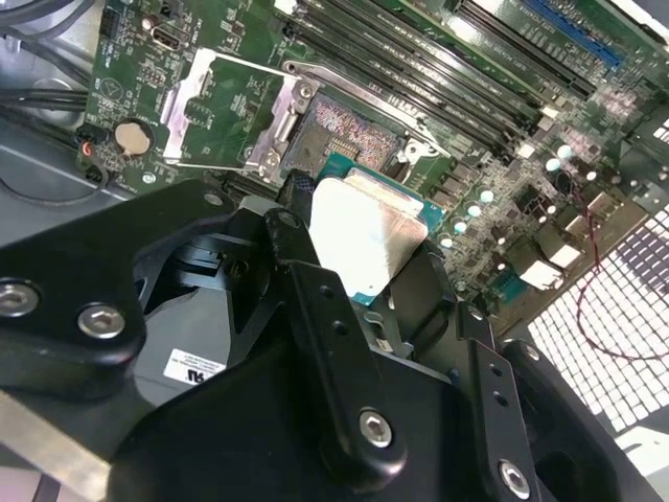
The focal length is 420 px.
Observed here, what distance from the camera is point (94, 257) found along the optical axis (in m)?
0.07

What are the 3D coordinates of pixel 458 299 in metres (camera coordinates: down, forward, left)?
(0.015, 0.125, -0.038)

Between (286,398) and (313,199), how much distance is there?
3.09 inches

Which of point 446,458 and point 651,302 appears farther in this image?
point 651,302

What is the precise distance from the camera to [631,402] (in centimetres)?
19.9

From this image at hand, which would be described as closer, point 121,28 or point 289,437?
point 289,437

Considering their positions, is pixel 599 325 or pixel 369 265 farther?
pixel 599 325

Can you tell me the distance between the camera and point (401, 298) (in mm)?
145

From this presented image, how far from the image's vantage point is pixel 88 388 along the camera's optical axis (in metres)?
0.06

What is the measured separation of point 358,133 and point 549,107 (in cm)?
10.0

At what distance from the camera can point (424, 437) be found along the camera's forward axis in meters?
0.07

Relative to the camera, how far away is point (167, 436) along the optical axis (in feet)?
0.18

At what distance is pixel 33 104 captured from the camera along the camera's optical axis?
24.4cm

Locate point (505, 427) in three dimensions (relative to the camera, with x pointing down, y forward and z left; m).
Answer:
(0.033, 0.077, -0.032)

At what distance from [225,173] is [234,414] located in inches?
8.50

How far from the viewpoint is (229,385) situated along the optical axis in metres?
0.07

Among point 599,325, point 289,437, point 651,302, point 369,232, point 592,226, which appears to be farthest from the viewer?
point 592,226

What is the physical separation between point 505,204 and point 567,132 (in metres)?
0.05

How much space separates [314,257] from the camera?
0.323ft

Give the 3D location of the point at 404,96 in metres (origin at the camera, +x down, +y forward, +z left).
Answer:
(-0.084, 0.228, -0.039)

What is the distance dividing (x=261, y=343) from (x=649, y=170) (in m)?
0.25

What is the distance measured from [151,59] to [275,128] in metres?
0.07

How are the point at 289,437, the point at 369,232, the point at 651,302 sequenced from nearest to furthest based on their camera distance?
the point at 289,437, the point at 369,232, the point at 651,302
